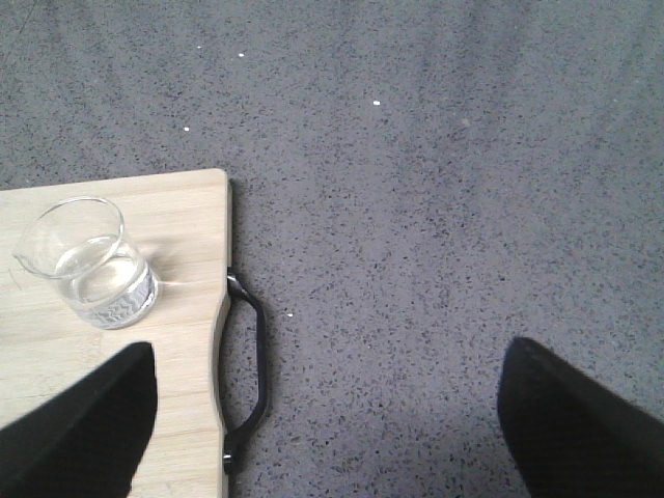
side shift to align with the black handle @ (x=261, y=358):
3.9 cm left
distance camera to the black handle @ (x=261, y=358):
27.8 cm
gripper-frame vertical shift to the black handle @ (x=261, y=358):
8.9 cm down
